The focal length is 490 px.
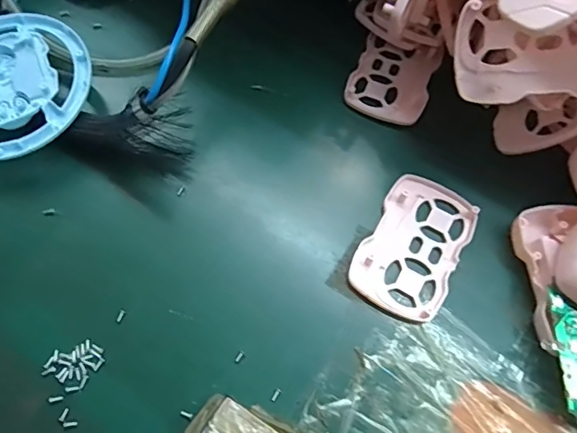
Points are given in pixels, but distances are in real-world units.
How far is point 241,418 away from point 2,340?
0.449ft

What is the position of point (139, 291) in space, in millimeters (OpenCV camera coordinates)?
(-85, 43, 273)

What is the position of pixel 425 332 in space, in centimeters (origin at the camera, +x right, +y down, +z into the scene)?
(7.6, 6.5, 27.8)

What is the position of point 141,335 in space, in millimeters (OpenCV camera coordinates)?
(-81, 65, 262)

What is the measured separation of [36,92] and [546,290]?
0.32 m

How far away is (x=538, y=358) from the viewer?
10.97 inches

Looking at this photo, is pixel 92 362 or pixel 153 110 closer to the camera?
pixel 92 362

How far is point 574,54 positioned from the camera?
0.26 m

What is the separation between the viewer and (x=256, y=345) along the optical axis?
265 mm

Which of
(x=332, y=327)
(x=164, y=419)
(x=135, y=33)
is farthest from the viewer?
(x=135, y=33)

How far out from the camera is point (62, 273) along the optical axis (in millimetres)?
273

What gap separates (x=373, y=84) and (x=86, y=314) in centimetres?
24.0

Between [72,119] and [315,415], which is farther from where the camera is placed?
[72,119]

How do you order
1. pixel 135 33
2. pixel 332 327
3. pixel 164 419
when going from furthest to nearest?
pixel 135 33, pixel 332 327, pixel 164 419

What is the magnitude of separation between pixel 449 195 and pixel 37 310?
0.835 feet

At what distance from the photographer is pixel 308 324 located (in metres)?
0.27

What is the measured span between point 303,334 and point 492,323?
0.11 metres

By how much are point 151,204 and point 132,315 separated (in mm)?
73

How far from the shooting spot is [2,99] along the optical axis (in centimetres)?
29.9

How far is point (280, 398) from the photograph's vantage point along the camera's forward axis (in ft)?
0.84

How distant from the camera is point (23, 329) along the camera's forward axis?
0.841 ft

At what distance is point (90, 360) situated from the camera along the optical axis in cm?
25.2
